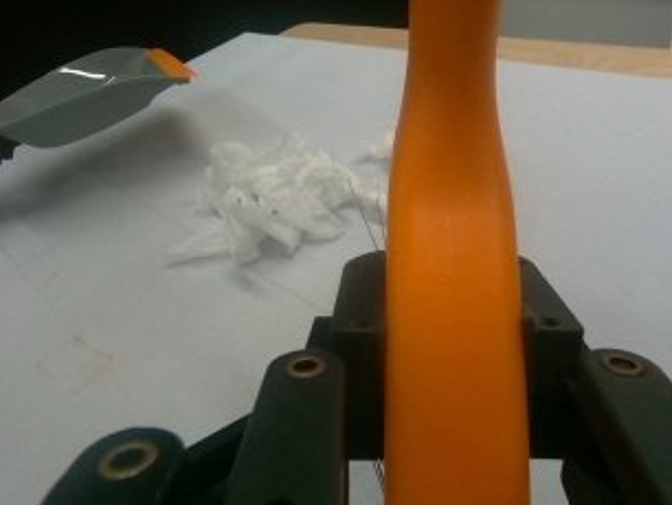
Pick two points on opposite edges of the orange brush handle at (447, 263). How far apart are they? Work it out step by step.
Physical size ≈ 2.2 cm
Edges: (389, 263), (517, 263)
Apparent size = 517 − 389 = 128 px
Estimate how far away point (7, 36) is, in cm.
51.3
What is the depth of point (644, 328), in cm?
20.5
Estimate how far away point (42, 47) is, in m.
0.537
